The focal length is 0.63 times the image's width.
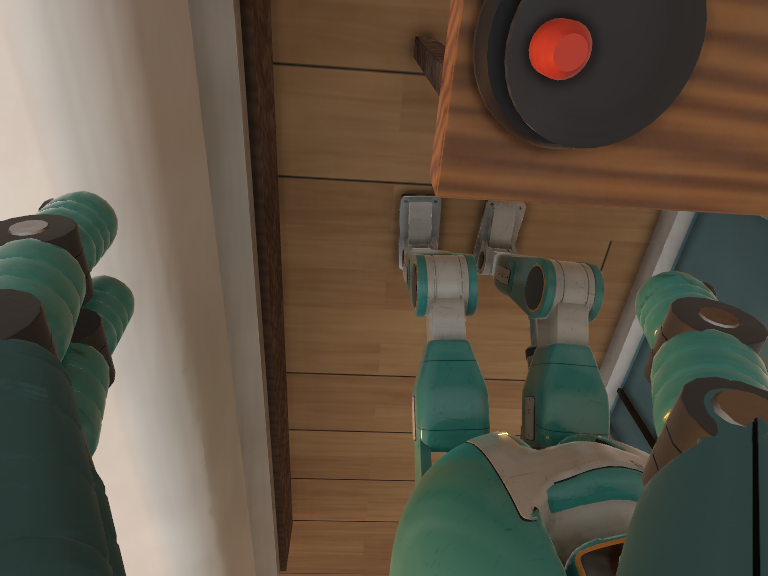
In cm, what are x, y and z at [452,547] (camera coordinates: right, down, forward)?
(6.2, 23.4, 44.4)

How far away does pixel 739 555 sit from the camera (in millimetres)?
55

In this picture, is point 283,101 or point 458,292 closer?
point 458,292

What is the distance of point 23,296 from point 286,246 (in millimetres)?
1184

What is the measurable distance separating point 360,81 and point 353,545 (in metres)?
1.694

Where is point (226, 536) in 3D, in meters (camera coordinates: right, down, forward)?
(-0.283, 0.446, 0.884)

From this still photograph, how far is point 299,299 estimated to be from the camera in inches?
52.01

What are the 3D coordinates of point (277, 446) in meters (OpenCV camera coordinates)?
(-0.281, 0.418, 1.299)

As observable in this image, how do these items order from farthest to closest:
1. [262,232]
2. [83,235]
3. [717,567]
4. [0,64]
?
[262,232], [0,64], [83,235], [717,567]

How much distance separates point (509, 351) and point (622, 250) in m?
0.412

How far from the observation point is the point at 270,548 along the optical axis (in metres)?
1.471

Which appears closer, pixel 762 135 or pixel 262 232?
pixel 762 135

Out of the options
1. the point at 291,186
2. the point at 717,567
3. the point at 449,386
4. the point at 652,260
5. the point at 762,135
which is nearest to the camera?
the point at 717,567

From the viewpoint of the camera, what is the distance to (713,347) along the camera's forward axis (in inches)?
3.73

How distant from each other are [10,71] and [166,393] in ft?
1.264

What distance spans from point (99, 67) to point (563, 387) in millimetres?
701

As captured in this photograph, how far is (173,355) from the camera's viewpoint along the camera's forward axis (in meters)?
0.612

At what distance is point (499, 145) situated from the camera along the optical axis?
0.317 meters

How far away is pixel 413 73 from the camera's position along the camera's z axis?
1.035m

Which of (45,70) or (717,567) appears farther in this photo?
(45,70)

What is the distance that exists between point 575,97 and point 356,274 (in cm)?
104.3

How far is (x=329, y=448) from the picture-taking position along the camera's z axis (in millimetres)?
1630

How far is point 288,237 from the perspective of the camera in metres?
1.225
